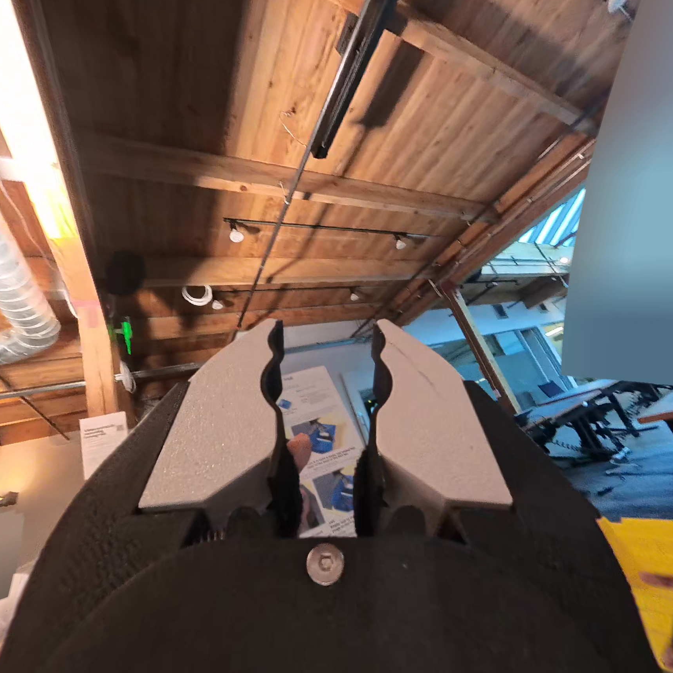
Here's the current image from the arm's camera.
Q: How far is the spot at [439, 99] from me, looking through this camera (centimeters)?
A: Estimated at 275.7 centimeters.
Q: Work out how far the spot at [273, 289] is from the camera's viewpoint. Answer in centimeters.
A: Its depth is about 448.9 centimeters.
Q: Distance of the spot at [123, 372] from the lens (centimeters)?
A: That's 370.5 centimeters.
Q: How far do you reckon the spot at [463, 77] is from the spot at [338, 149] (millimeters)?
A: Estimated: 1115 millimeters.
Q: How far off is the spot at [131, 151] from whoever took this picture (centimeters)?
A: It's 211.8 centimeters away.
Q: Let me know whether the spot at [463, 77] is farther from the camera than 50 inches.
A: Yes.
